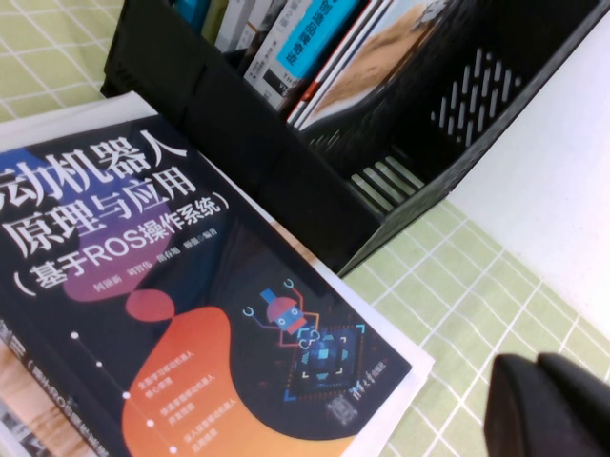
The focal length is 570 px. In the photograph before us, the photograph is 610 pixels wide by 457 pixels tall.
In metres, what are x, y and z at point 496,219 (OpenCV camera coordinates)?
(0.211, -0.017, 0.614)

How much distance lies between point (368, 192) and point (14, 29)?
1.128ft

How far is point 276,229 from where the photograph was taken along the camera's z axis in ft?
1.301

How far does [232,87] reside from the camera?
39.1cm

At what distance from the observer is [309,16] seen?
1.188 ft

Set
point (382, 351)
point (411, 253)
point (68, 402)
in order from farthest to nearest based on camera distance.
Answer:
point (411, 253), point (382, 351), point (68, 402)

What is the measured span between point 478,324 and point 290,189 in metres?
0.232

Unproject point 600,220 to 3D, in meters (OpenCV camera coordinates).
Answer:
(0.291, -0.015, 0.556)

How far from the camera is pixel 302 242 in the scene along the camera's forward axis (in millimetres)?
414

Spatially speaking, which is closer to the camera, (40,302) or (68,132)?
(40,302)

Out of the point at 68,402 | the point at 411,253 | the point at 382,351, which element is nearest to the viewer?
the point at 68,402

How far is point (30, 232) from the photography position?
0.988 feet

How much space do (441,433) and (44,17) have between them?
47.1cm

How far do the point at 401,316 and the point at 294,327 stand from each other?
164 millimetres

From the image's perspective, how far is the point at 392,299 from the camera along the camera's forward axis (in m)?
0.483

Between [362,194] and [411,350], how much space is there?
0.726ft

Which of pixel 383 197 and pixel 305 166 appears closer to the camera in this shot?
pixel 305 166

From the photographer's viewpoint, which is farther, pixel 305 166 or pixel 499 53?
pixel 499 53

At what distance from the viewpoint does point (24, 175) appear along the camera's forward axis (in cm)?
32.4

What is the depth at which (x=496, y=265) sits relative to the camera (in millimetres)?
589

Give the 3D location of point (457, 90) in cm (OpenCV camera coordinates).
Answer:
(16.0, -14.5, 58.0)

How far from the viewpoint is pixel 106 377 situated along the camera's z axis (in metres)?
0.267

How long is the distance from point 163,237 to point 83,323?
0.249 feet
